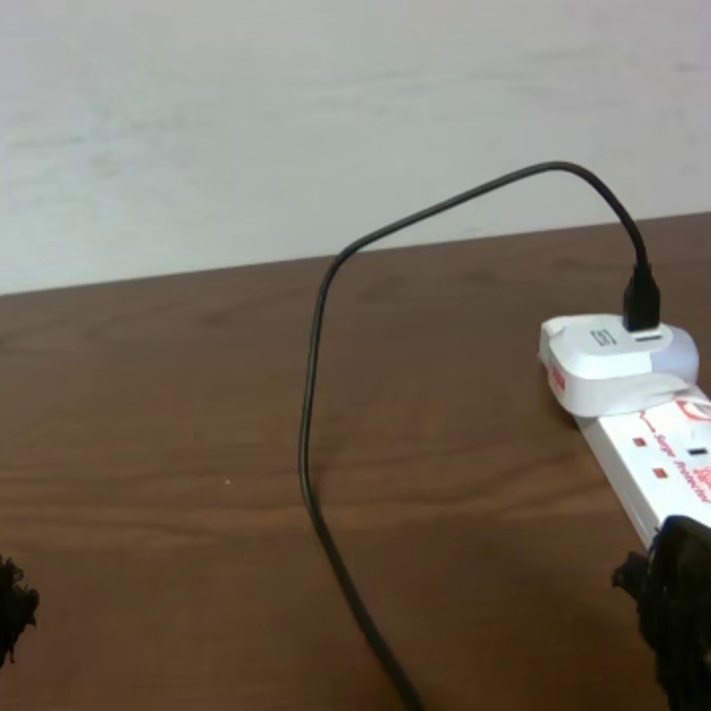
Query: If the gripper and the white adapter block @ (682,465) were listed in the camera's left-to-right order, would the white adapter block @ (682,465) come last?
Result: yes
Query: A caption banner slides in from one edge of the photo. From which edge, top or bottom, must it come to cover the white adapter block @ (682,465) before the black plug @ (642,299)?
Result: bottom
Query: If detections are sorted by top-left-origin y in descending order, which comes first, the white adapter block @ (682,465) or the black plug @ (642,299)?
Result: the white adapter block
